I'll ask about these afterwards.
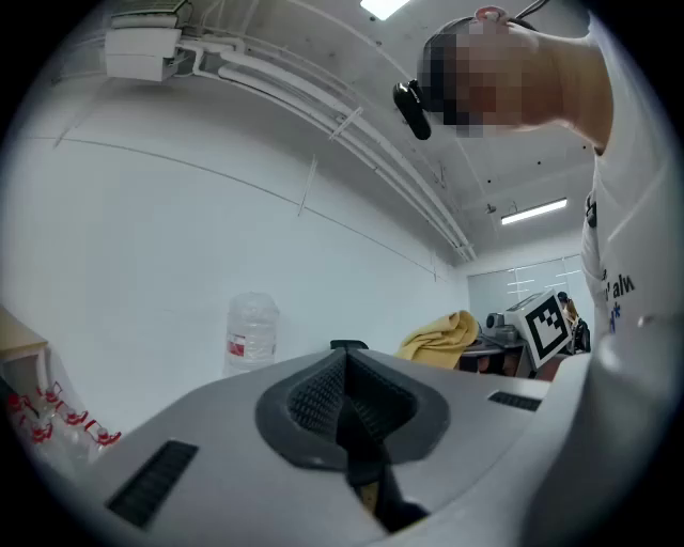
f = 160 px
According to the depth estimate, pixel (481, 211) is 2.72 m from the camera.
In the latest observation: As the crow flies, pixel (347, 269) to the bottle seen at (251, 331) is 0.90 m.
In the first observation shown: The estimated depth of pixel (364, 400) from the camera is 0.08 m.
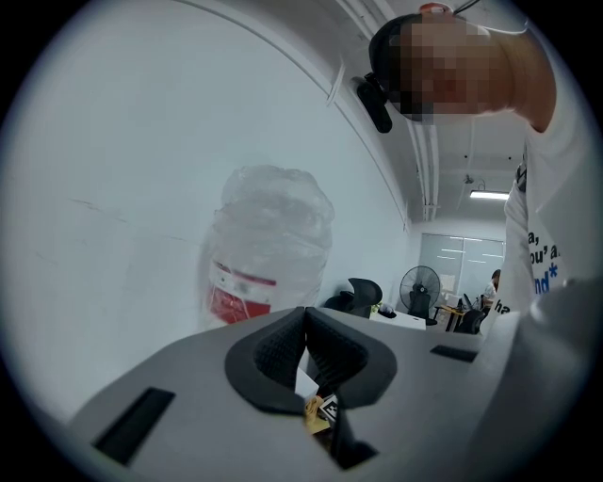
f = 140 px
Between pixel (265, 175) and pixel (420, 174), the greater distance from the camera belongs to pixel (420, 174).
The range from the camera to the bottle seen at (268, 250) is 0.20 m.
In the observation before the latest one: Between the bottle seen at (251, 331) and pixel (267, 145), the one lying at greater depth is pixel (267, 145).
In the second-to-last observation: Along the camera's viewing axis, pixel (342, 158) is 1.60 m out.
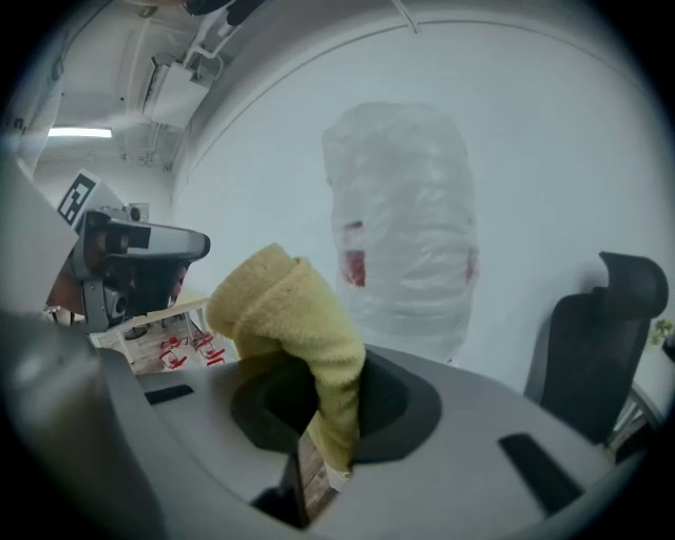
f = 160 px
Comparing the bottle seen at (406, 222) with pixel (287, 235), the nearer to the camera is the bottle seen at (406, 222).
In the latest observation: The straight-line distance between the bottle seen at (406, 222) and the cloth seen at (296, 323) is 0.17 m.
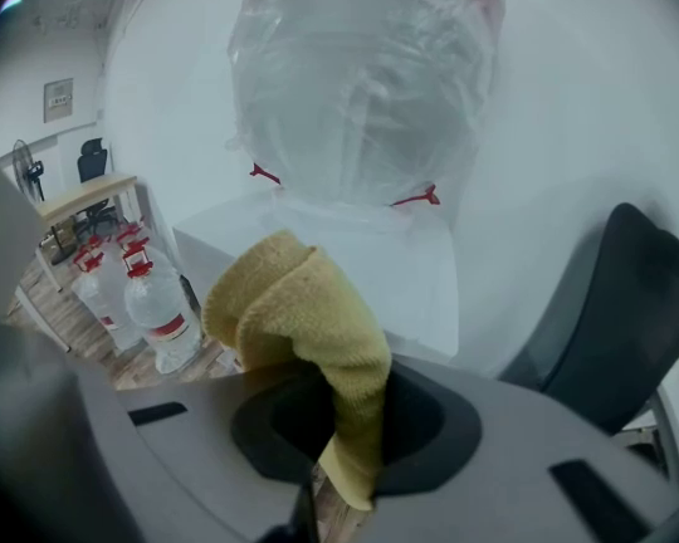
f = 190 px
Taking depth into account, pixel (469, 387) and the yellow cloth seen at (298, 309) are 0.07 m apart.
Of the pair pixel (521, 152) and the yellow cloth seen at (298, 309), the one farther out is pixel (521, 152).
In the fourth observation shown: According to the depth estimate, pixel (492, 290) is 0.32 m from the camera.
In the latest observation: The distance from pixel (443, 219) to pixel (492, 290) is 0.19 m.
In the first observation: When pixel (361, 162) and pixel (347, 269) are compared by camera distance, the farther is pixel (361, 162).
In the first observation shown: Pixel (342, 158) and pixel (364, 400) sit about 2.03 m from each other.
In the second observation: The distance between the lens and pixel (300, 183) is 0.23 m.
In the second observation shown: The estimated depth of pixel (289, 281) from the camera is 0.23 m.
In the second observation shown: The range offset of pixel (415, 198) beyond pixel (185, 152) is 2.40 m.
